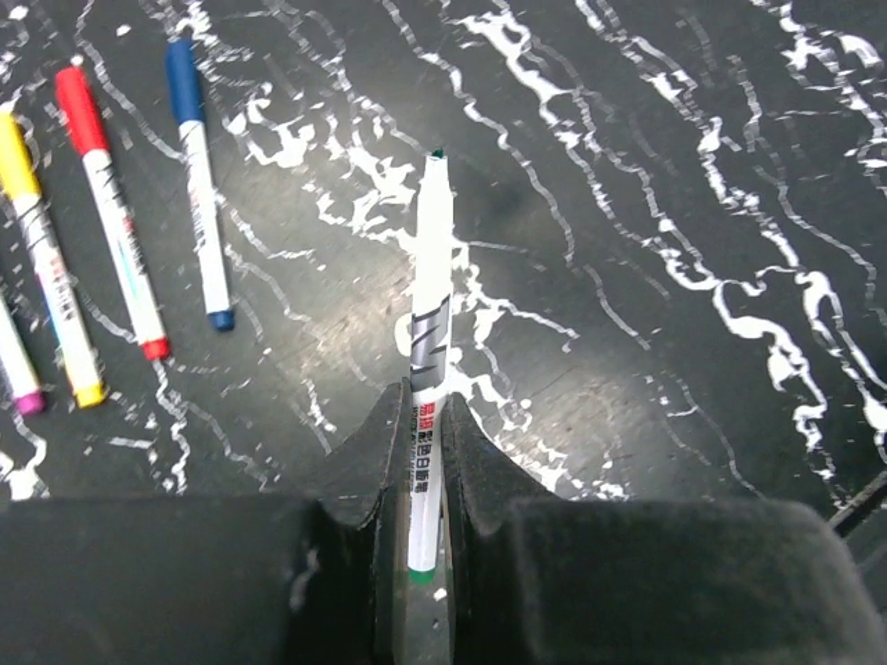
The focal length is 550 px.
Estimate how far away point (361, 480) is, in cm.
8.6
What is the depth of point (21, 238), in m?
0.25
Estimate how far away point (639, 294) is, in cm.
28.2
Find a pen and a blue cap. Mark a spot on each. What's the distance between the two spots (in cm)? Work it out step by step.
Pen: at (72, 89), depth ≈ 25.0 cm
Blue cap: at (183, 79), depth ≈ 25.8 cm
Offset across the image ≈ 4.9 cm
Depth offset = 25.8 − 25.0 = 0.8 cm
Distance = √(offset across the image² + depth offset²) = √(4.9² + 0.8²) = 5.0 cm
